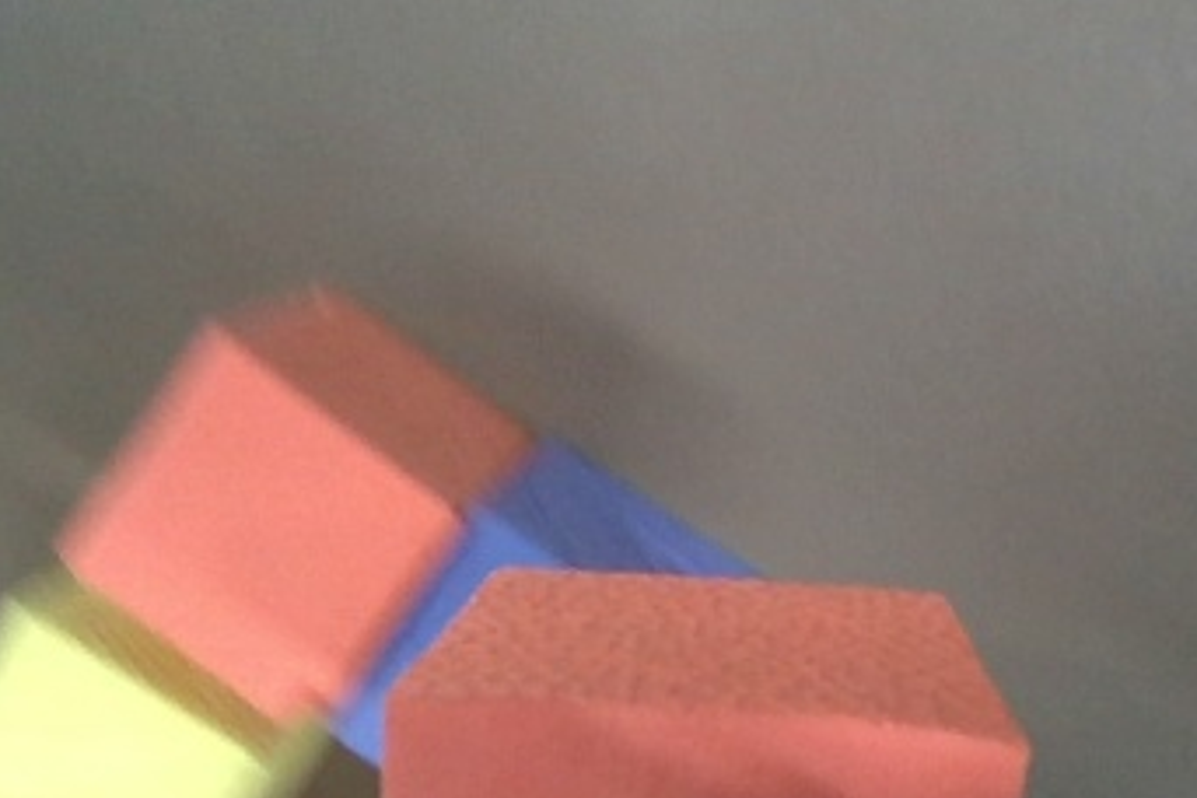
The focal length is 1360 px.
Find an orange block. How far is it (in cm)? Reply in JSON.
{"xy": [274, 512], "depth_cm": 26.0}
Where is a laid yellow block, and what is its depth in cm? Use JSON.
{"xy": [89, 782], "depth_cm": 27.6}
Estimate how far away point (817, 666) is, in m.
0.137
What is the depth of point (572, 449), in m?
0.315
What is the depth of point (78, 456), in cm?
32.4
